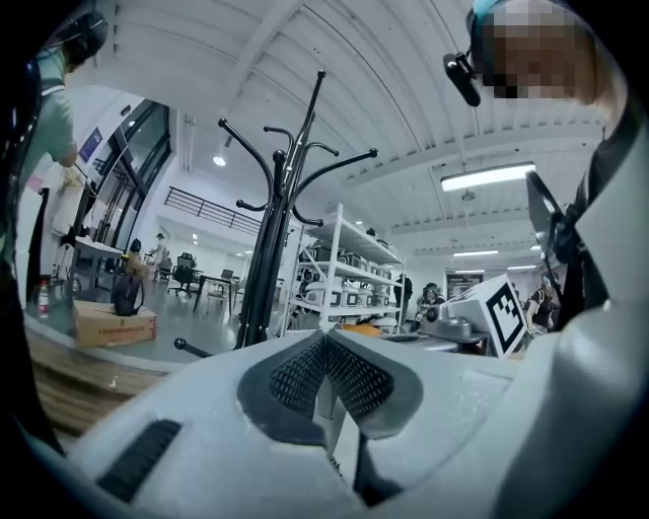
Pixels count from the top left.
Estimate depth: the tall coat stand at column 267, row 264.
=> Roughly 29 centimeters from the viewpoint.
Compared with the spot at column 367, row 265, is the spot at column 399, row 198 closer to the camera? (yes/no)
=> No.
Depth check: is the spot at column 198, row 158 in front of the spot at column 249, row 120 from the camera's point of view? (yes/no)
=> No.
What's the distance to the spot at column 418, row 145 from the camera position?
=> The camera is 145 centimeters from the spot at column 418, row 145.
